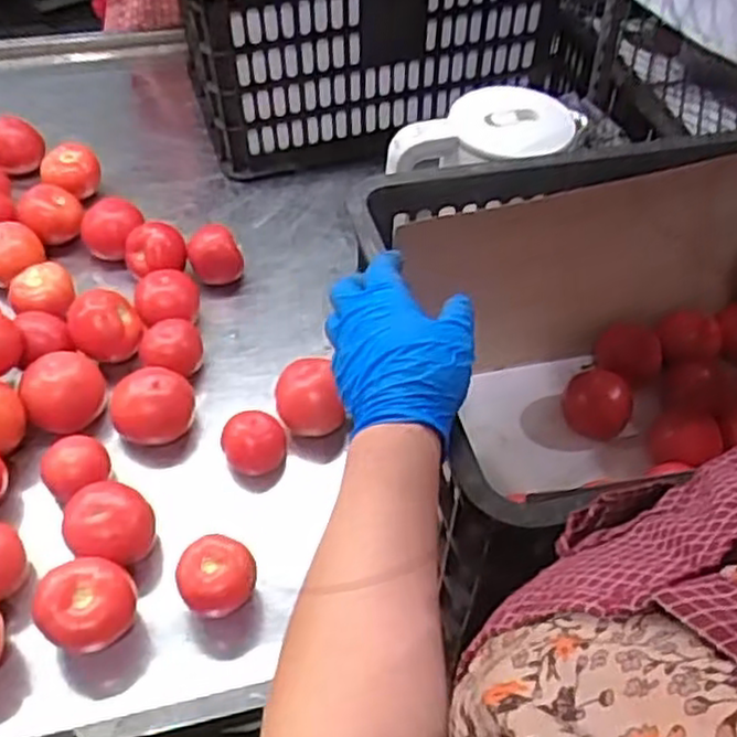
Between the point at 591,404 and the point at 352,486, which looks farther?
the point at 591,404

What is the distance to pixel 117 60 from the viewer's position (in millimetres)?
1235

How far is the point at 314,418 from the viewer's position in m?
0.807

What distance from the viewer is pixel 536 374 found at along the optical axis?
33.47 inches

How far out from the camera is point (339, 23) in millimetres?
963

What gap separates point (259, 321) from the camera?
92.8 cm

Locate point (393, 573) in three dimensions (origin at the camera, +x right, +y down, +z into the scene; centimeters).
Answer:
(1.2, 10.3, 40.7)

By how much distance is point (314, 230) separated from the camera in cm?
103.1

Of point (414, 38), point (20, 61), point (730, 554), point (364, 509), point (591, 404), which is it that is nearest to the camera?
point (730, 554)

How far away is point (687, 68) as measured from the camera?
42.22 inches

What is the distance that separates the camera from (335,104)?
104.3 cm

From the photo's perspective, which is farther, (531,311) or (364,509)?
(531,311)

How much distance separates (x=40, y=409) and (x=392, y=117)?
591mm

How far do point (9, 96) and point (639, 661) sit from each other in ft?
4.163

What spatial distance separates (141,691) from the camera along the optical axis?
0.641 meters

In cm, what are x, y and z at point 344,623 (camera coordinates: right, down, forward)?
(-1.1, 12.0, 38.0)

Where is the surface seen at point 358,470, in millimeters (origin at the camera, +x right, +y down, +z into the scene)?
(-6, 56, 450)

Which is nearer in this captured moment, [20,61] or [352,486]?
[352,486]

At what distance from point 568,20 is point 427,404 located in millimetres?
872

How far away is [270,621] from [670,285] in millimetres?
490

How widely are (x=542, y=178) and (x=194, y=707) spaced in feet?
1.670

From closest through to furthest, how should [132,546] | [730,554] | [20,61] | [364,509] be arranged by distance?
[730,554], [364,509], [132,546], [20,61]

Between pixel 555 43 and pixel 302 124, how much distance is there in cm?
38.6
